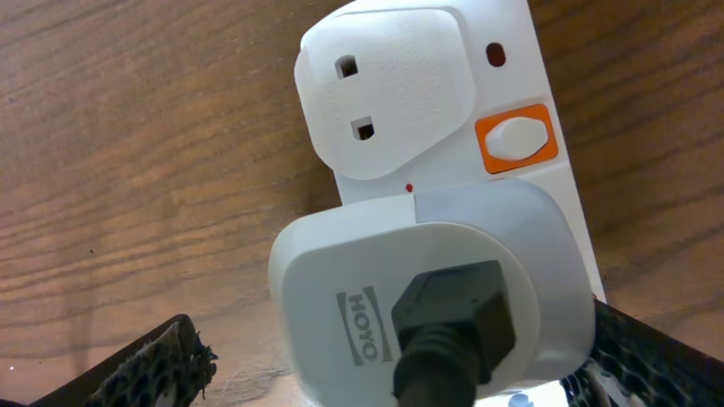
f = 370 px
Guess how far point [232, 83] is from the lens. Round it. Point [232, 83] sits about 6 in away.
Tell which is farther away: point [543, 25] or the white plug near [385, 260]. The more distant is point [543, 25].
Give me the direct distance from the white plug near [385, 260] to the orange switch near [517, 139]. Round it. That's roughly 2 in.
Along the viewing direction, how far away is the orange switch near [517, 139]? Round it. 4 in.
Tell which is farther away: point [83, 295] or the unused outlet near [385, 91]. It would be point [83, 295].
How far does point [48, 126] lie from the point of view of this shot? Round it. 7 in from the camera.
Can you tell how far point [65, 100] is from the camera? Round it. Roughly 6 in.
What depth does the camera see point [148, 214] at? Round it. The camera is 6 in from point [148, 214].
